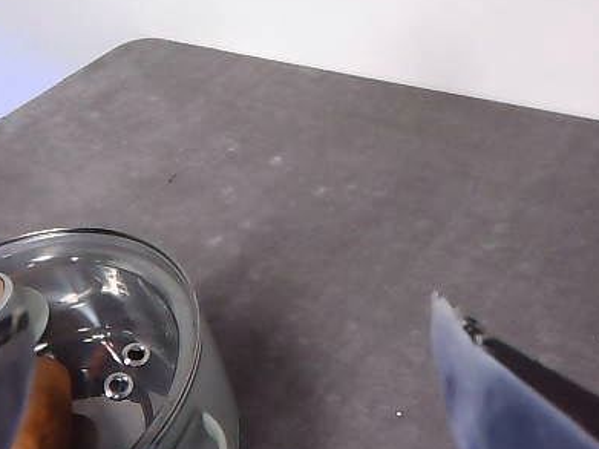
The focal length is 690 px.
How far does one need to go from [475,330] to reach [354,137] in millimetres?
684

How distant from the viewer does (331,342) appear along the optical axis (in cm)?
57.0

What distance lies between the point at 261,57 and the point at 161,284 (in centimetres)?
59.7

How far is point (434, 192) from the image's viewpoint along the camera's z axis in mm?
699

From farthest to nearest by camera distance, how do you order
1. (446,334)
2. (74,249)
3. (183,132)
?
(183,132)
(74,249)
(446,334)

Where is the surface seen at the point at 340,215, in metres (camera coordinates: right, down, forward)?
(0.041, -0.009, 0.690)

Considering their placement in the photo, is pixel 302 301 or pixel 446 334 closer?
pixel 446 334

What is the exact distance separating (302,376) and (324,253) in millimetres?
140

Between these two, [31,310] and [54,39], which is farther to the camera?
[54,39]

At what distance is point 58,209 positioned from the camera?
0.756 metres

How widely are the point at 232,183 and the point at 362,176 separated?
0.465 ft

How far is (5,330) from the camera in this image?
111mm

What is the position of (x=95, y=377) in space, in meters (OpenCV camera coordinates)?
(-0.156, 0.118, 0.524)

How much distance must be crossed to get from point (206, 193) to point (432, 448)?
0.370 m

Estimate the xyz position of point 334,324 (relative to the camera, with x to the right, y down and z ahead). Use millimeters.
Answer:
(29, 83, 584)

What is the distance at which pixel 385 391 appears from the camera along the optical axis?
20.86 inches

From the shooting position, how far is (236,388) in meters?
0.545

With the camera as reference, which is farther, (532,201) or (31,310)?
(532,201)

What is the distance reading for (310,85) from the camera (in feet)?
2.962

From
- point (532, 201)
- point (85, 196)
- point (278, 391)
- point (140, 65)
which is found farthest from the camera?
point (140, 65)

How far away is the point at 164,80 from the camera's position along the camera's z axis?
0.964 m

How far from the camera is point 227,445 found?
1.216 ft

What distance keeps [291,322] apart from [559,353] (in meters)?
0.206
